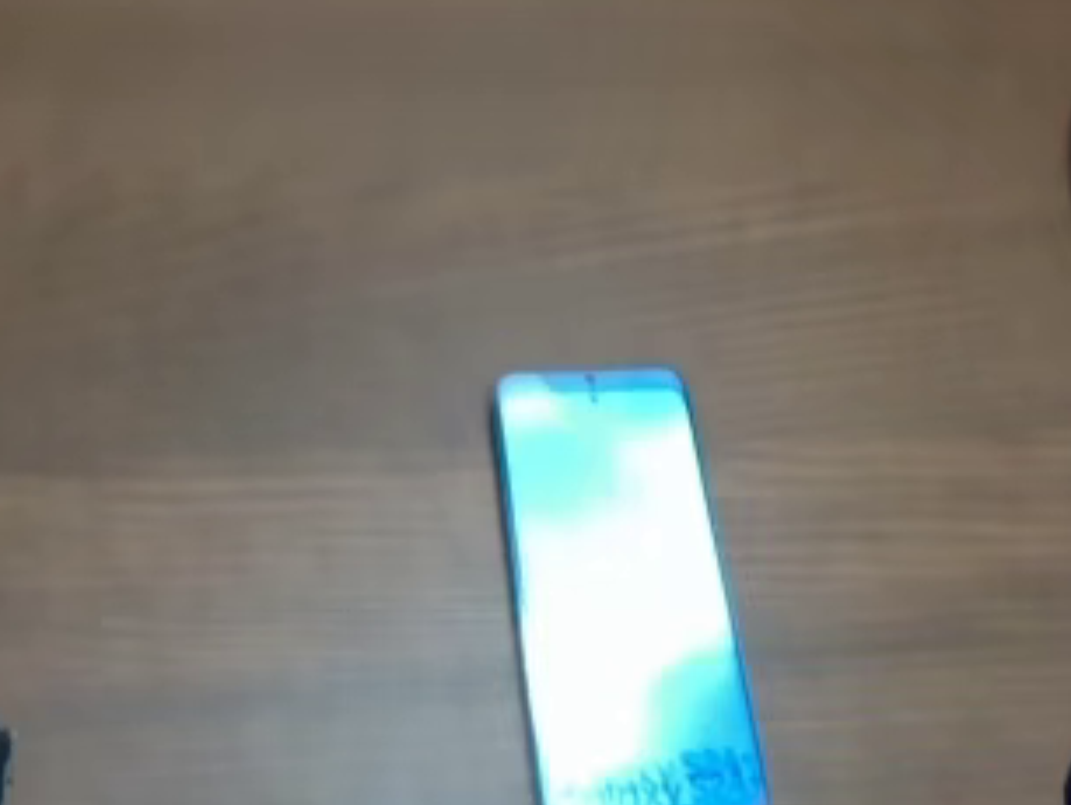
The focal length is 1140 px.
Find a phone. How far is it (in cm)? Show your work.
Pixel: (631, 656)
Opposite edges: (518, 619), (724, 581)
Apparent span = sqrt((724 - 518)^2 + (619 - 581)^2) = 209 px
Real span: about 7.5 cm
Depth = focal length * real span / apparent span = 1140 * 7.5 / 209 = 40.9 cm
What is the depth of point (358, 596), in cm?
38.0
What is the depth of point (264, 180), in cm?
44.6
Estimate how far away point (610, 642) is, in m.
0.384
